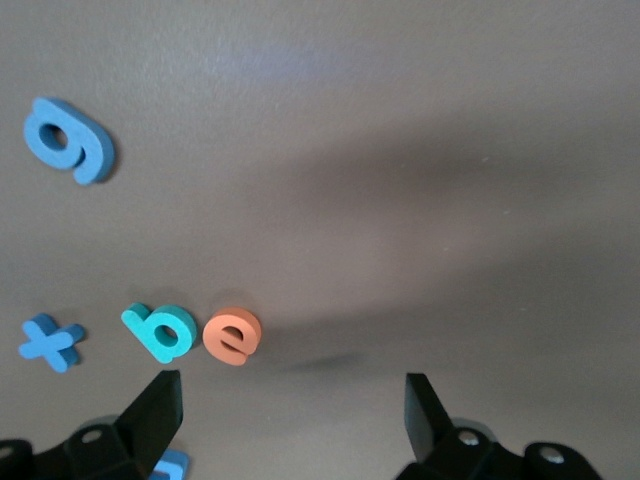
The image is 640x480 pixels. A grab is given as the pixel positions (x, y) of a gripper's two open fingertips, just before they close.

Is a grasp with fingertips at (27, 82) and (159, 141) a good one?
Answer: No

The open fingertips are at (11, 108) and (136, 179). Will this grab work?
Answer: Yes

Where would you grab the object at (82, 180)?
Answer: [[57, 188], [97, 91]]

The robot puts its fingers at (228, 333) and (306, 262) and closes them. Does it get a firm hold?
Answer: No

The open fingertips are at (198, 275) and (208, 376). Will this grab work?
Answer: No

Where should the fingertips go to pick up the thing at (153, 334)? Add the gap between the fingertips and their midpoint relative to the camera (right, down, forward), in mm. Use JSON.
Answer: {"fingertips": [[133, 347], [200, 296]], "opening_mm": 46, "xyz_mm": [-74, 38, 182]}

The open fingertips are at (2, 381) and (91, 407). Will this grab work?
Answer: No

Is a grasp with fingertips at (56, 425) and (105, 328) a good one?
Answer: No

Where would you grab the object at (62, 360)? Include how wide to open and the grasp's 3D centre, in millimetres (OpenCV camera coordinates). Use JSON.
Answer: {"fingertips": [[8, 324], [101, 355]], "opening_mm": 47, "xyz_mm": [-132, 49, 190]}

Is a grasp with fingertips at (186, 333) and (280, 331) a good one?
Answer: No

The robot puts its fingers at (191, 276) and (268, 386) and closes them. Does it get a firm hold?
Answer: Yes

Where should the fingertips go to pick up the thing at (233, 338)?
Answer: [[232, 372], [234, 288]]

